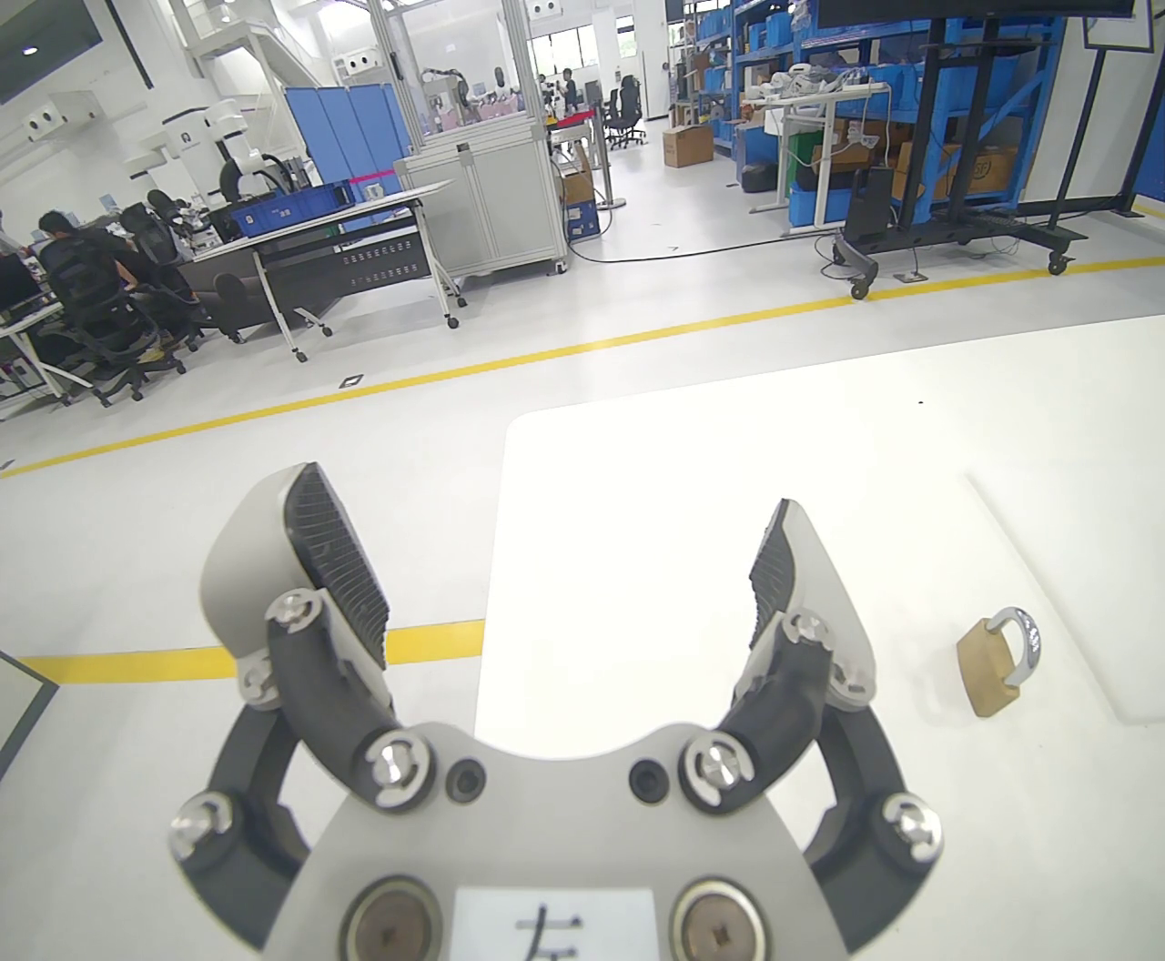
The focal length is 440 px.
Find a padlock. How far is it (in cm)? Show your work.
Position in the image: (992, 669)
Opposite edges: (982, 620), (1018, 696)
Apparent size = sqrt((1018 - 982)^2 + (696 - 620)^2) = 84 px
Real size ≈ 4.1 cm
Distance = focal length * real size / apparent size = 440 * 4.1 / 84 = 21.5 cm
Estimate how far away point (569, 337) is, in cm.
232.0
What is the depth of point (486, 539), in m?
1.390
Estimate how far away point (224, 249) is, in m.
2.392
